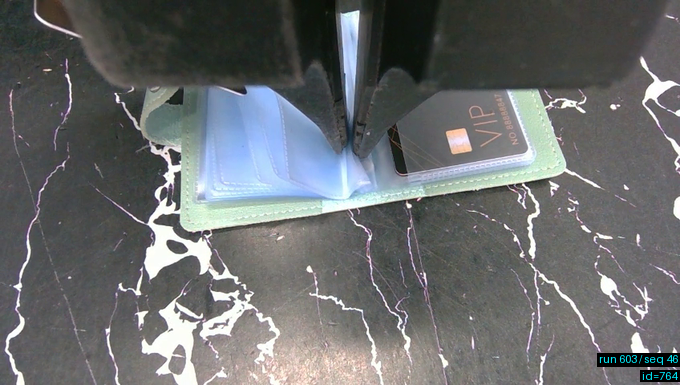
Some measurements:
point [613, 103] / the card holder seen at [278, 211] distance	15.8 centimetres
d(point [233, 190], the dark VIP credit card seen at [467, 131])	10.4 centimetres
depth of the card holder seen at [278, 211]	14.4 centimetres
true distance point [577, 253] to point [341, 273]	9.3 centimetres
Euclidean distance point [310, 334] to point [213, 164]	8.2 centimetres
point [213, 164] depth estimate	15.1 centimetres
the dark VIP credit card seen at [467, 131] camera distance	15.1 centimetres
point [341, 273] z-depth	13.5 centimetres
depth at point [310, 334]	12.8 centimetres
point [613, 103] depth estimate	15.6 centimetres
